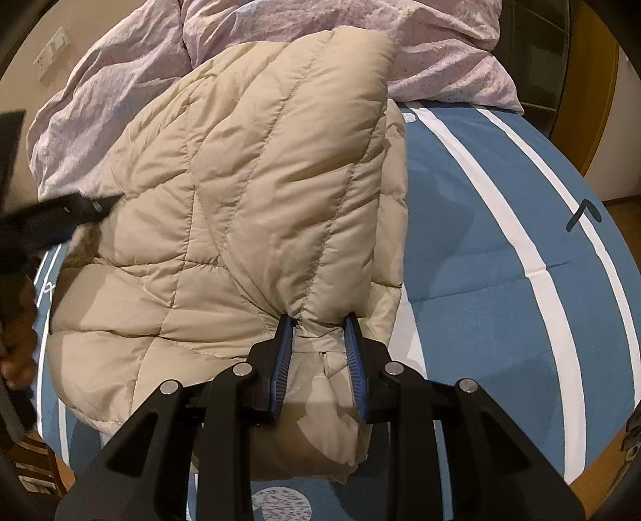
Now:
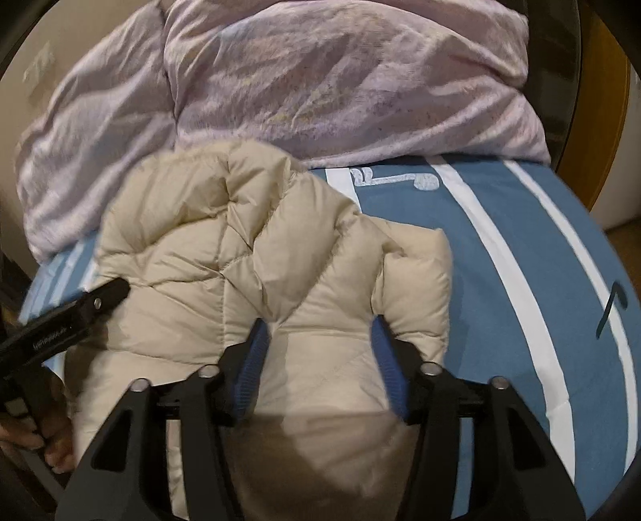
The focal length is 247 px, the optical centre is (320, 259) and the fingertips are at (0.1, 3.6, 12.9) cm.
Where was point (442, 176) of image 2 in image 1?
[418, 115]
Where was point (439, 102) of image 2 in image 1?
[413, 59]
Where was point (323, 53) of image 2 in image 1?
[318, 24]
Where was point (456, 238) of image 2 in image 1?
[426, 148]
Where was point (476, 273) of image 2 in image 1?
[445, 170]
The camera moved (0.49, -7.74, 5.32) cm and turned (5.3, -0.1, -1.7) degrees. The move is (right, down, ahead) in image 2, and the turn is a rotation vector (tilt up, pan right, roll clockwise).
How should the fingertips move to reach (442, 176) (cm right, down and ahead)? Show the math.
Match in image 1: (418, 115)
Lens distortion: too large to triangulate
Depth ≈ 25.1 cm
Right of the camera ≈ 14.2 cm
Down from the camera ≈ -9.7 cm
From the fingertips = (right, down, depth) - fingertips = (14.2, -9.7, 25.1) - (0.1, 3.6, 12.9) = (14.1, -13.3, 12.2) cm
Would the fingertips close on that exact spot? no
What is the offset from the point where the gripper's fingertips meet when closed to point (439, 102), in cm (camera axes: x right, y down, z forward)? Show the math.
Match in image 1: (413, 59)
Lens distortion: too large to triangulate
Depth ≈ 21.3 cm
Right of the camera ≈ 13.5 cm
Down from the camera ≈ -17.7 cm
From the fingertips = (right, down, depth) - fingertips = (13.5, -17.7, 21.3) - (0.1, 3.6, 12.9) = (13.4, -21.3, 8.4) cm
Would the fingertips close on that exact spot? no
